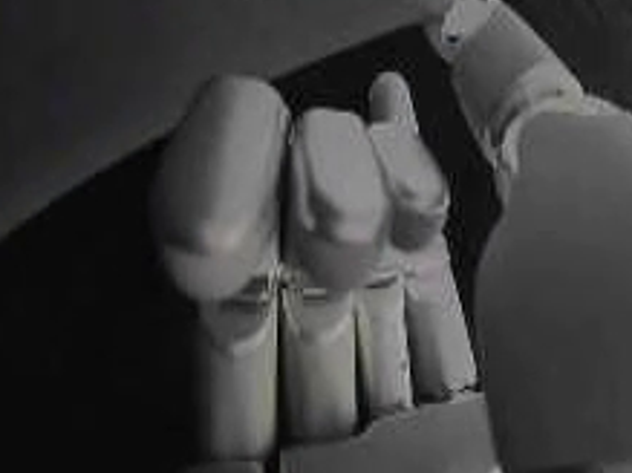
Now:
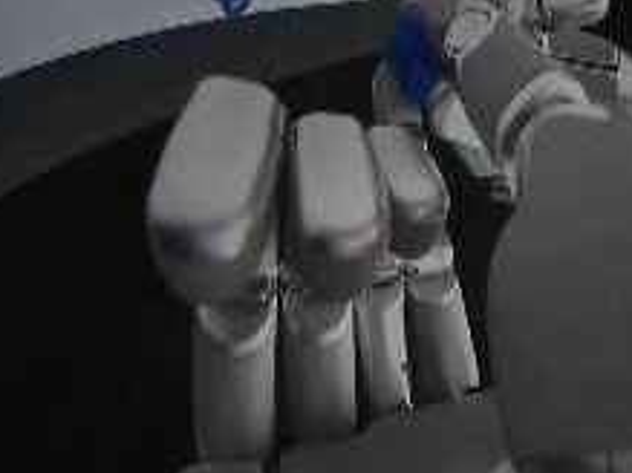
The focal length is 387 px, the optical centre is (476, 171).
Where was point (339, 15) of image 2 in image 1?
out of view
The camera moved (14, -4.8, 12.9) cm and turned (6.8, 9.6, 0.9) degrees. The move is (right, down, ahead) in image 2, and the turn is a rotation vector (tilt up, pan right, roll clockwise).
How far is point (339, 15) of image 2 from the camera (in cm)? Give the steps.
In image 1: out of view, so can't triangulate
Depth ≈ 33.6 cm
